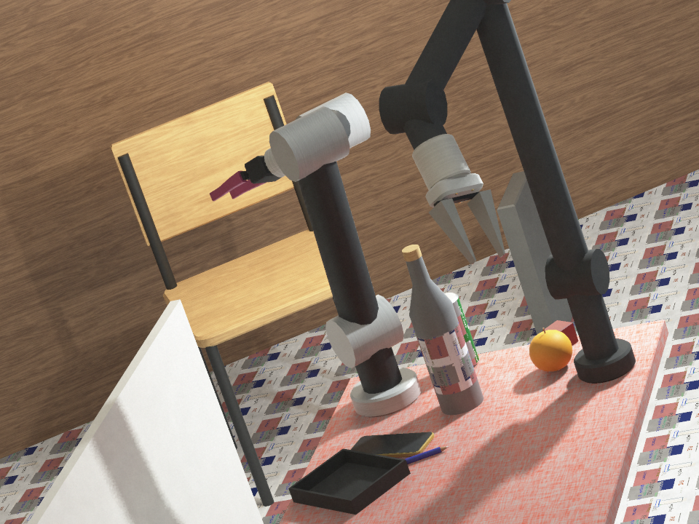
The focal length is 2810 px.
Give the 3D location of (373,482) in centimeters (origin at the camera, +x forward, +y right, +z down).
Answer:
(459.1, 4.0, 35.9)

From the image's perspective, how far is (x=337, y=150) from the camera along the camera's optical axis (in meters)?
4.70

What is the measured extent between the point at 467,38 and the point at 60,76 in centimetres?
288.2

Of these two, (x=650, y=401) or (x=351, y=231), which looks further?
(x=650, y=401)

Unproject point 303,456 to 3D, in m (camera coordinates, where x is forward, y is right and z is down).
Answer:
(6.858, -0.111, 0.475)

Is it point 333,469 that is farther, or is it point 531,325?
point 531,325

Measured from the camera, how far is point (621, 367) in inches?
185.70

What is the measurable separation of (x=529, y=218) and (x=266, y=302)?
744mm

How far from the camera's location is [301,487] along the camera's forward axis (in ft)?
15.37

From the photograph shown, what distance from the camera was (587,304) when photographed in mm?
4689

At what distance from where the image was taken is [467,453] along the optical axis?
15.225 ft

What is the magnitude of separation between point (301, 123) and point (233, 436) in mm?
2436

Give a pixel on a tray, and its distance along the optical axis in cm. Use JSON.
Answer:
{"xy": [349, 481], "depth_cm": 467.8}

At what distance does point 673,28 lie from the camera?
7617 millimetres

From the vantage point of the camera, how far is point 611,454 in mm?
4475

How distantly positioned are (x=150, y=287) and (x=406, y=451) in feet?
9.19

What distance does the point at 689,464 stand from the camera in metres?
6.19

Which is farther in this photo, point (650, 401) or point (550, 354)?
point (650, 401)

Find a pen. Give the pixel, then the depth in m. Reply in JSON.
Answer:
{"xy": [425, 455], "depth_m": 4.670}
